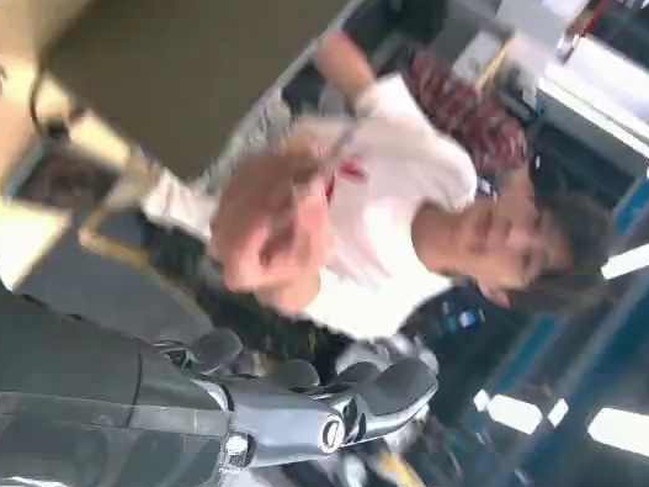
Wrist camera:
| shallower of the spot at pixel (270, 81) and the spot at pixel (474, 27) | The spot at pixel (270, 81) |
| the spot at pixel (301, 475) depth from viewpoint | 5932 mm |
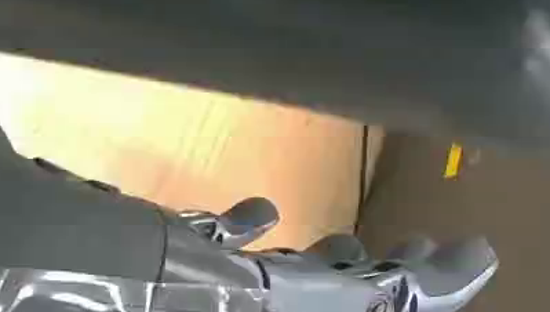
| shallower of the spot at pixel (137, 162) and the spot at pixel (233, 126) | The spot at pixel (137, 162) |
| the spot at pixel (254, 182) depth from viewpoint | 443 mm |
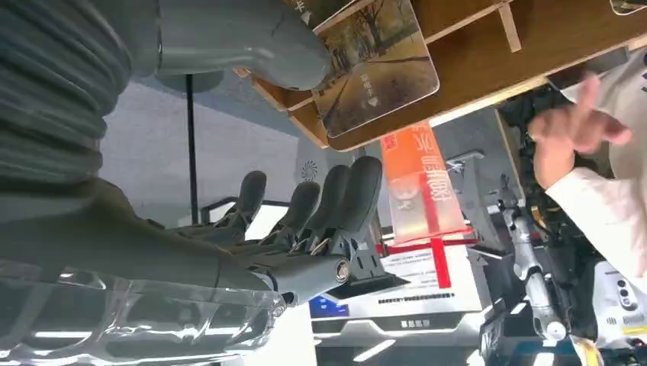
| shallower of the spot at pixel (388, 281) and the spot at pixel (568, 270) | The spot at pixel (388, 281) |
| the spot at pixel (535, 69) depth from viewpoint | 137 mm |
